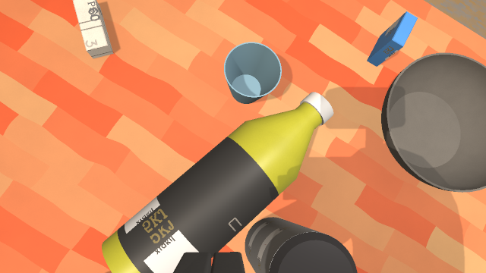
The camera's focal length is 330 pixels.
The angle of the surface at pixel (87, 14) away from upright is 90°.
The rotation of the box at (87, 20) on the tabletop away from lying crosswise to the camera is 72°.
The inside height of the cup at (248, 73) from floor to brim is 2.1 inches.
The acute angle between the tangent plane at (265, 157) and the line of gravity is 88°.
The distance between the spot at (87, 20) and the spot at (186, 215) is 8.4 inches.
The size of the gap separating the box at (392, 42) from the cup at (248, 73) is 4.4 inches.
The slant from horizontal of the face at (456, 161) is 47°.
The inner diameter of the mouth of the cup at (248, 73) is 1.9 inches.
